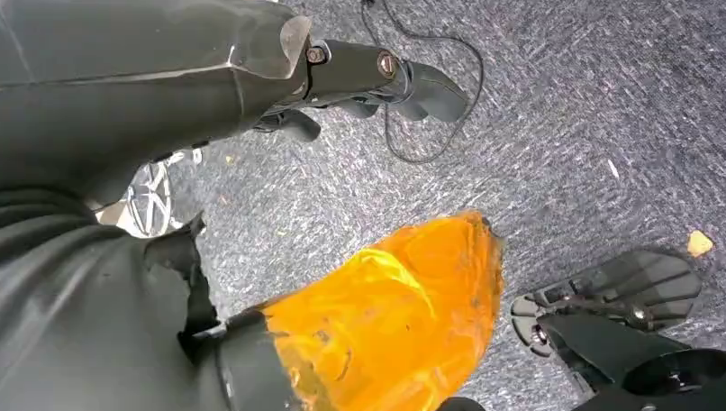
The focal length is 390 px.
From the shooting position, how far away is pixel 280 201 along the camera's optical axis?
918 millimetres

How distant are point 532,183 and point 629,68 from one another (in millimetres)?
186

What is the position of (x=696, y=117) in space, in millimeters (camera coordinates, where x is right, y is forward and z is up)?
(391, 441, 103)

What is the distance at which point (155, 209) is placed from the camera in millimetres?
1229

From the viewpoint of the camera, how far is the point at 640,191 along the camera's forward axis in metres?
0.481

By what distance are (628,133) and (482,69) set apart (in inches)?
8.85

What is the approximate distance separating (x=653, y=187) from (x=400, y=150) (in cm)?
38.3

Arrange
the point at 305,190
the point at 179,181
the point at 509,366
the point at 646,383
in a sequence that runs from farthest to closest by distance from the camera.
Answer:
the point at 179,181 → the point at 305,190 → the point at 509,366 → the point at 646,383

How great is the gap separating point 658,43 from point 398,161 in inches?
15.84

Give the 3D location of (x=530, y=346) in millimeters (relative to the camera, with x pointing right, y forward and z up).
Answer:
(251, 570, -212)

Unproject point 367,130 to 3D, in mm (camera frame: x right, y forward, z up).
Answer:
(8, 746, 145)

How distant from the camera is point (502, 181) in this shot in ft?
1.945

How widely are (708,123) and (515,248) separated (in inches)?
10.86

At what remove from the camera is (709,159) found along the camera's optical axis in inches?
17.20

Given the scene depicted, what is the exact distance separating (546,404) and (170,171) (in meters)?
1.175

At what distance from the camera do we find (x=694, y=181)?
446 millimetres

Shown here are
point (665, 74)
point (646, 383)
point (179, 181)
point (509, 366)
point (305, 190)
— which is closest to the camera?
point (646, 383)

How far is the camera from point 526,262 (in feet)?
1.900

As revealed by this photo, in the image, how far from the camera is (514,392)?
0.614 m

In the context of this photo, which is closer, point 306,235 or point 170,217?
point 306,235

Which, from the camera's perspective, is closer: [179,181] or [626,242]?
[626,242]

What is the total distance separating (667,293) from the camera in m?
0.465

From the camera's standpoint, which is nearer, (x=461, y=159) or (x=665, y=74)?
(x=665, y=74)
